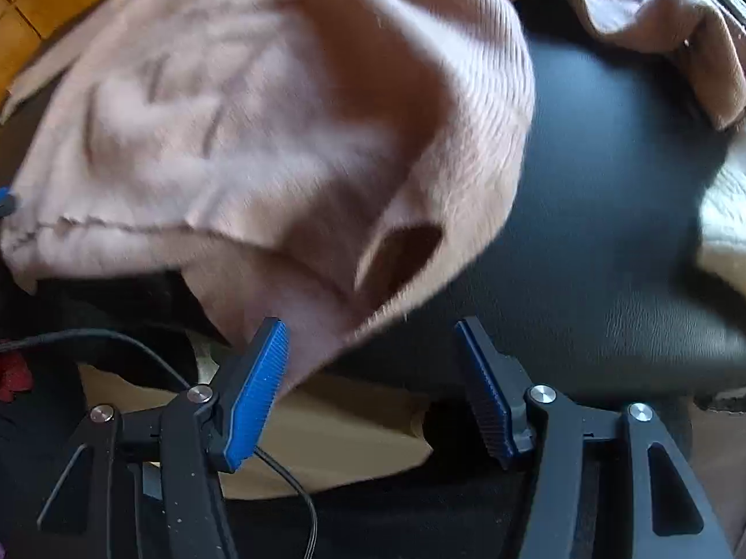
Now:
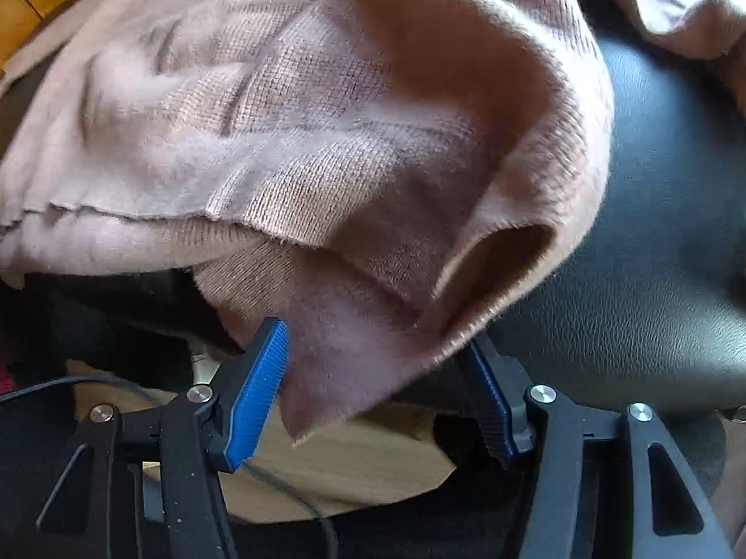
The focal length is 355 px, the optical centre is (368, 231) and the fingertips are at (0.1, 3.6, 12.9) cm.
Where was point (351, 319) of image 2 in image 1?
[301, 305]
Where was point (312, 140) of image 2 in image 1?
[269, 160]
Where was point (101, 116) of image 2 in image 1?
[104, 143]
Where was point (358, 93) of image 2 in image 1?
[311, 117]
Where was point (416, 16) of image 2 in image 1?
[360, 44]
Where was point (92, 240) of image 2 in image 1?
[100, 249]
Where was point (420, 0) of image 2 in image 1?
[364, 30]
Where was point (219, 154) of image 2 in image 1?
[199, 174]
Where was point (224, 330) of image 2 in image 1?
[211, 322]
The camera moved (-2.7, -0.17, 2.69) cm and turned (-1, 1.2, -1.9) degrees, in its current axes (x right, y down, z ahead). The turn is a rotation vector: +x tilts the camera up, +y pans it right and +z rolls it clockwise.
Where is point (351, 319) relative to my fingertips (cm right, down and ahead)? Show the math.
In image 1: (301, 305)
Lens distortion: small
With the camera's turn undone = (301, 305) rotated by (1, -1.2, 1.9) degrees = (291, 296)
Disparity in x = 291 − 351 = -60 px
Pixels from centre = 291 − 368 = -77 px
Depth = (focal length × move right − pixels from centre × move ahead) ÷ disparity = (355 × (-2.7) − (-77) × 2.69) ÷ (-60) = (-958.5 − (-207.13)) ÷ (-60) = -751.37 ÷ (-60) = 12.5 cm
Right of the camera = (x − centre x) × depth ÷ focal length = (351 − 368) × 12.5 ÷ 355 = -0.6 cm
Down from the camera = (y − centre y) × depth ÷ focal length = (319 − 231) × 12.5 ÷ 355 = 3.1 cm
From the fingertips = (right, down, depth) − fingertips = (-0.6, 3.1, 12.5) − (0.1, 3.6, 12.9) = (-0.7, -0.5, -0.4) cm
Between the fingers? yes
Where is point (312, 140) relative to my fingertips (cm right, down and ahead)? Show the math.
In image 1: (269, 160)
Lens distortion: small
With the camera's turn undone = (269, 160) rotated by (1, -1.2, 1.9) degrees = (263, 150)
Disparity in x = 263 − 312 = -49 px
Pixels from centre = 263 − 368 = -105 px
Depth = (focal length × move right − pixels from centre × move ahead) ÷ disparity = (355 × (-2.7) − (-105) × 2.69) ÷ (-49) = (-958.5 − (-282.45)) ÷ (-49) = -676.05 ÷ (-49) = 13.8 cm
Right of the camera ≈ -2.2 cm
Down from the camera ≈ -3.7 cm
From the fingertips = (right, down, depth) − fingertips = (-2.2, -3.7, 13.8) − (0.1, 3.6, 12.9) = (-2.3, -7.3, 0.9) cm
Between the fingers? no
